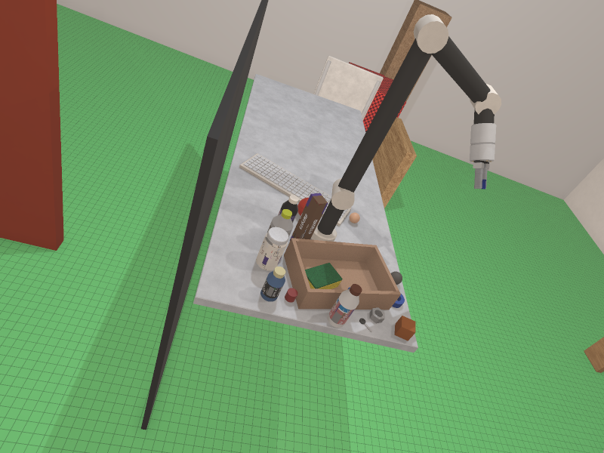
Operator: From the camera's point of view, which is nearer: the spot at 431,420 or the spot at 277,255?
(A) the spot at 277,255 (B) the spot at 431,420
Robot: A
Operator: How far away does the cube @ 405,328 sit from the point where this was shot?
(A) 474.7 cm (B) 294.1 cm (C) 112.9 cm (D) 182.3 cm
Robot: C
Operator: How far is the box @ 310,217 located from the cube @ 405,328?
(A) 41.3 cm (B) 21.9 cm
Robot: A
Operator: Find the distance between the bottle @ 273,285 and the camera.
(A) 104.6 cm (B) 147.9 cm (C) 74.0 cm (D) 209.2 cm
Robot: A
